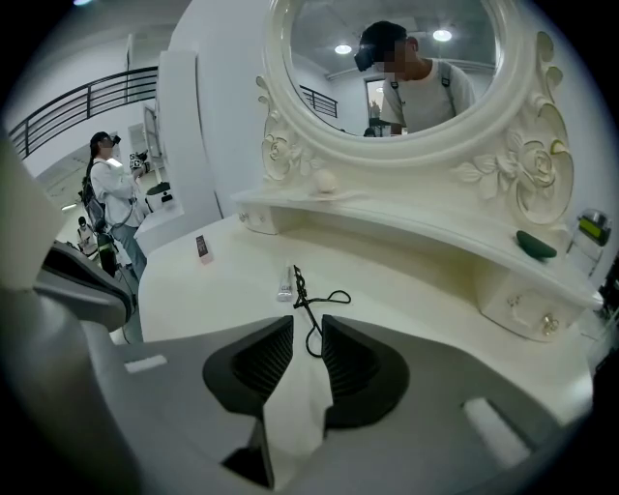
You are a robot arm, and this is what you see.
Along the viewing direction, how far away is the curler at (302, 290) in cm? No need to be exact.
18 cm
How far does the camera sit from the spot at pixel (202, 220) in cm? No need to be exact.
89 cm
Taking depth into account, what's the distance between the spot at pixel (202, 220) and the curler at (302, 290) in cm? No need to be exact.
103 cm
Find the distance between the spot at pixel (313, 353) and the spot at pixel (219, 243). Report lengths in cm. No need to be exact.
32 cm
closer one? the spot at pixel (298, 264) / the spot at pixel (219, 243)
The spot at pixel (298, 264)
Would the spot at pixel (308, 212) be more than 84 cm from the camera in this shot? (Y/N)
N
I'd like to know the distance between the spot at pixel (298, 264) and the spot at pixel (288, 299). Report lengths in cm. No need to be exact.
7 cm
